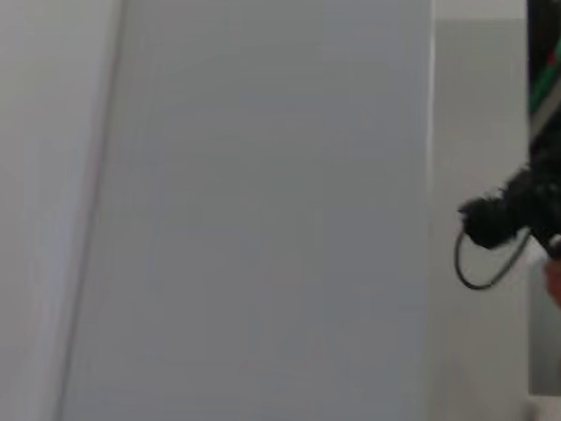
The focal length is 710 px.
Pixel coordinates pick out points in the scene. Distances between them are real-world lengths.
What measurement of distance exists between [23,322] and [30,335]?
0.069 feet

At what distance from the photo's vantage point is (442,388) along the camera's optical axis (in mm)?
1617

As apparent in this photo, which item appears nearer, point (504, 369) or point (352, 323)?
point (352, 323)

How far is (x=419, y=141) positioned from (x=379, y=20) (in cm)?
14.7

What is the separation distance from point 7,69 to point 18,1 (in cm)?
6.2

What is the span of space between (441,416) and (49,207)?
1175 millimetres

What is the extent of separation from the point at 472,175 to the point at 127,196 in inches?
44.94

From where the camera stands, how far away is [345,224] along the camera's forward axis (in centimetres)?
75.3

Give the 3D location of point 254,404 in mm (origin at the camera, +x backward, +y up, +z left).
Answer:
(-721, -195, 26)

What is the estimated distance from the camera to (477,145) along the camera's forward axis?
174.4cm

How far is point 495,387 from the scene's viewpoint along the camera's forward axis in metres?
1.617

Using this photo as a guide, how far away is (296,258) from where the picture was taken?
2.455 ft

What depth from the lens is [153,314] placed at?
74.7 centimetres

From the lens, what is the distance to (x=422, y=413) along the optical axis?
27.91 inches

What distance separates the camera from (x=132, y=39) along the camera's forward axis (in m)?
0.802

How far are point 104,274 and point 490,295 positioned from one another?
1.127 meters

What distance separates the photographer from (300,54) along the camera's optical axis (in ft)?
2.608

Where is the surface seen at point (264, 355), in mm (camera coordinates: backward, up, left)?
(-730, -148, 17)

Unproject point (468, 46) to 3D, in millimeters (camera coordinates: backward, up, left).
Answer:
(-1819, 415, -470)

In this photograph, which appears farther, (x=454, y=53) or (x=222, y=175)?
(x=454, y=53)

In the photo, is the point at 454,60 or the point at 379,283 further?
the point at 454,60
